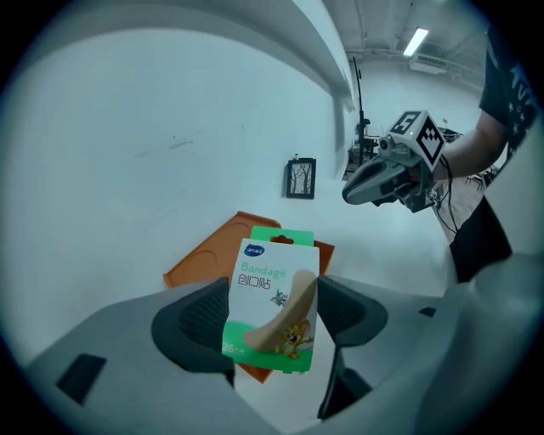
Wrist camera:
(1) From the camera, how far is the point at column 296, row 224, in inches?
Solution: Approximately 16 inches
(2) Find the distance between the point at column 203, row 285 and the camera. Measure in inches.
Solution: Approximately 3 inches
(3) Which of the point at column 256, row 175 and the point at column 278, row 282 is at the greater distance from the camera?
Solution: The point at column 256, row 175
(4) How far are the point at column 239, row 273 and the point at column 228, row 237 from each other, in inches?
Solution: Approximately 8 inches
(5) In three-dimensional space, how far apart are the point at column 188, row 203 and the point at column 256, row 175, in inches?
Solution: Approximately 9 inches
